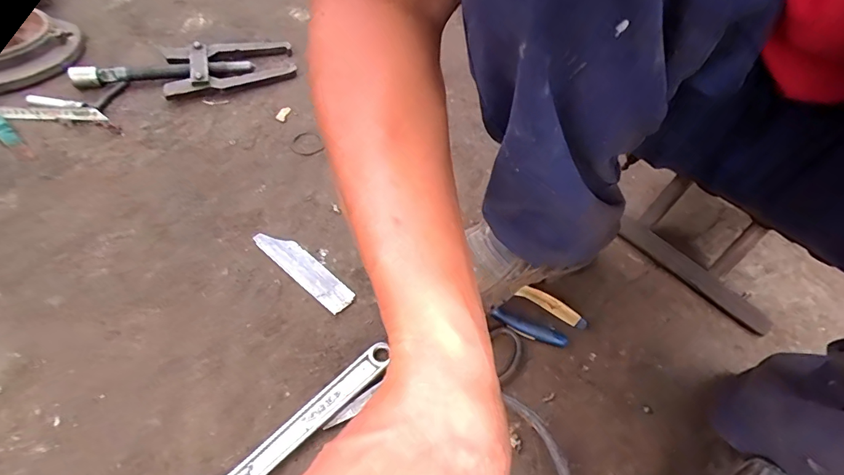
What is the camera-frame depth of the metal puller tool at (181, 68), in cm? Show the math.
Opposite edges: (73, 84), (292, 54)
Actual size across the view ≈ 37.4 cm
Size in pixels = √((292 − 73)² + (84 − 54)²) = 221 px
Focal length ≈ 450 px
Distance from the camera = focal length × actual size / size in pixels = 450 × 37.4 / 221 = 76.2 cm
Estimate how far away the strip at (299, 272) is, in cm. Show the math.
Opposite edges: (259, 233), (344, 309)
Actual size across the view ≈ 14.0 cm
Size in pixels = √((344 − 259)² + (309 − 233)²) = 114 px
Distance from the camera = focal length × actual size / size in pixels = 450 × 14.0 / 114 = 55.3 cm
